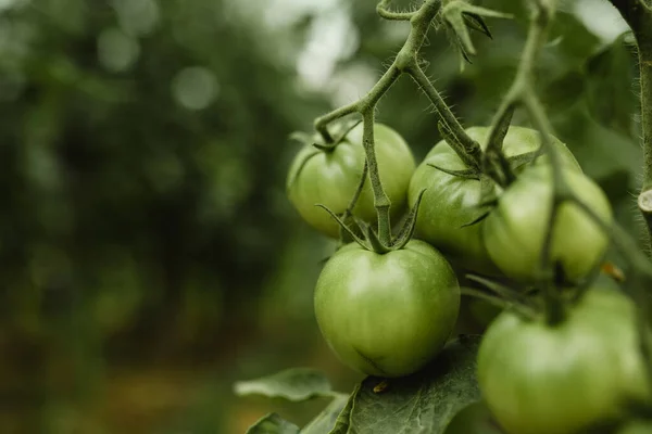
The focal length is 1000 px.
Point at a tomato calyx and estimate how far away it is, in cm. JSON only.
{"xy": [371, 234], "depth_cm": 40.4}
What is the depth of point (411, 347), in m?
0.399
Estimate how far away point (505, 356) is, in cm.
33.1
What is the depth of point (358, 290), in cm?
39.8
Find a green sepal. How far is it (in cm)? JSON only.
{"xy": [506, 295], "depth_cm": 33.7}
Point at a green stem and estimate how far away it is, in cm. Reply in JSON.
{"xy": [376, 179], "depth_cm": 42.5}
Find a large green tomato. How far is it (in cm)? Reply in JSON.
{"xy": [465, 198], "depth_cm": 40.9}
